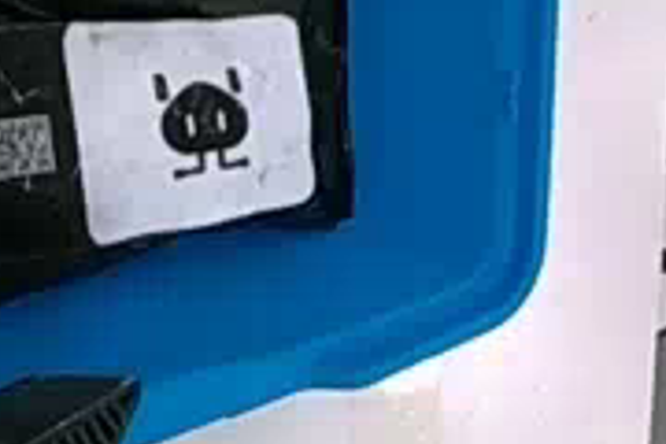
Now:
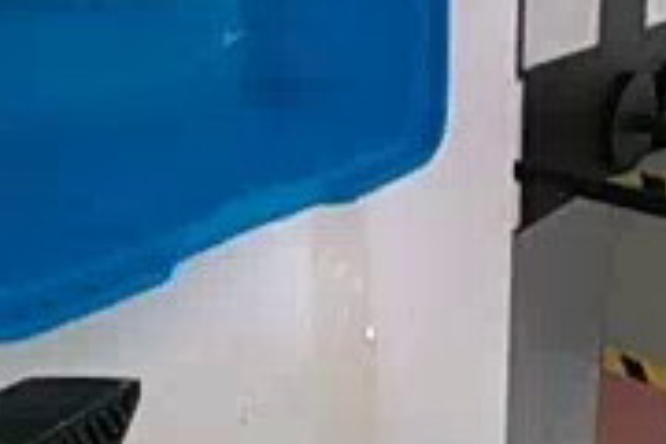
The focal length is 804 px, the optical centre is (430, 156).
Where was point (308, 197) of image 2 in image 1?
[292, 382]
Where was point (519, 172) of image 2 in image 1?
out of view
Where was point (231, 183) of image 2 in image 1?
[168, 351]
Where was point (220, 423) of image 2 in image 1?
out of view
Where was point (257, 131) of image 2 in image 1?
[250, 256]
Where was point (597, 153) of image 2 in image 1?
out of view
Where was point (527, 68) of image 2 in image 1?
out of view
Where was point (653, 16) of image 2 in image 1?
out of view
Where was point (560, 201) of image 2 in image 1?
out of view
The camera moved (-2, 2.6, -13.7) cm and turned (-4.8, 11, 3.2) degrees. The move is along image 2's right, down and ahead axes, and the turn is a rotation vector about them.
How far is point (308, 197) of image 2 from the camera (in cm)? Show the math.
Match in image 1: (292, 382)
Lens distortion: small
Corrected for the turn = (292, 382) rotated by (4.8, -11, -3.2) degrees = (142, 332)
Disparity in x = 142 - 308 = -166 px
Pixels from centre = 142 - 430 = -288 px
Depth = (focal length × move right - pixels from centre × move ahead) / disparity = (804 × (-2) - (-288) × (-13.7)) / (-166) = (-1608 - 3945.6) / (-166) = -5553.6 / (-166) = 33.5 cm
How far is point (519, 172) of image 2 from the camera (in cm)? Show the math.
Match in image 1: out of view, so can't triangulate
Depth by eye ≈ 188.1 cm
